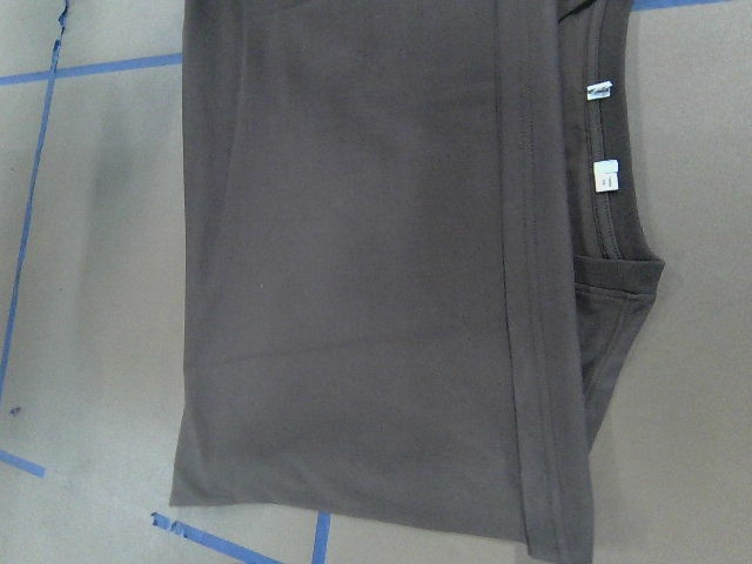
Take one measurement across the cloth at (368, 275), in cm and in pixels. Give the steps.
Physical span ~ 34.7 cm
Opposite edges: (186, 270), (657, 283)
Apparent span = sqrt((657 - 186)**2 + (283 - 270)**2) = 471 px
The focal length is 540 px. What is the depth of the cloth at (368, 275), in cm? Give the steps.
Distance from the camera = focal length * physical span / apparent span = 540 * 34.7 / 471 = 39.8 cm
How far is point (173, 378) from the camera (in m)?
0.45
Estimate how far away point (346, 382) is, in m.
0.38
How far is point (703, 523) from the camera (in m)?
0.28
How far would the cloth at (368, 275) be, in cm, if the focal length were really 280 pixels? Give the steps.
Distance from the camera = focal length * physical span / apparent span = 280 * 34.7 / 471 = 20.6 cm
